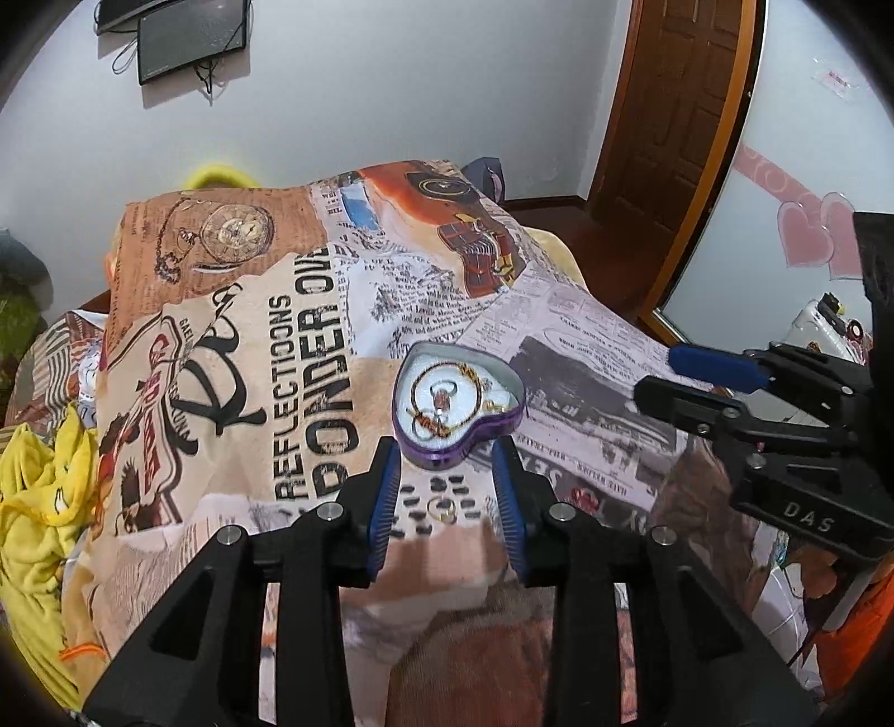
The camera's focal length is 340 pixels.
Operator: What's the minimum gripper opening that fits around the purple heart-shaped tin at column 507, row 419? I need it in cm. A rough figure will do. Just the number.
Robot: 10
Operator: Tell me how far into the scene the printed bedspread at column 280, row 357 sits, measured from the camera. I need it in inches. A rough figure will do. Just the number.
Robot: 11
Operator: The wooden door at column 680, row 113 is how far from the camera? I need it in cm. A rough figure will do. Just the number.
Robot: 109
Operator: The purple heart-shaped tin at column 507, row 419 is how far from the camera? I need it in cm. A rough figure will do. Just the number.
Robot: 24
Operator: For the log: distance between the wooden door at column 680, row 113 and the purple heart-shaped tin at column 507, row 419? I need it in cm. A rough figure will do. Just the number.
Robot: 193
